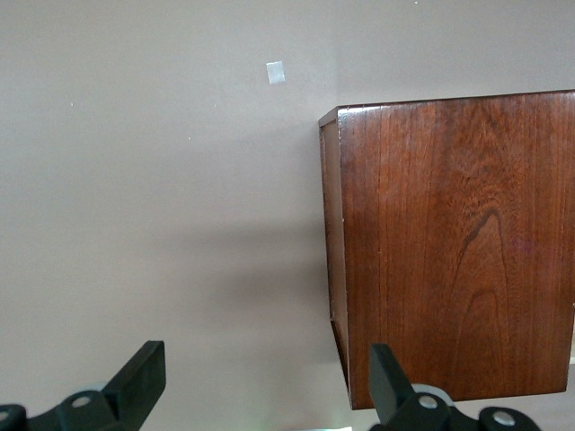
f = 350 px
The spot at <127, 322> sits 59.8 centimeters from the camera.
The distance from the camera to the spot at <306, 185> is 55.6 centimeters.
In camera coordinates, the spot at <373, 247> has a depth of 36.0 centimeters.
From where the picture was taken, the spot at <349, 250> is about 36.1 centimeters away.
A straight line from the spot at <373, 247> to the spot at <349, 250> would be 2.5 centimeters long.
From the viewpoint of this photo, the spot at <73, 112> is 52.4 centimeters away.
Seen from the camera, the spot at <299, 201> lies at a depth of 56.1 centimeters.
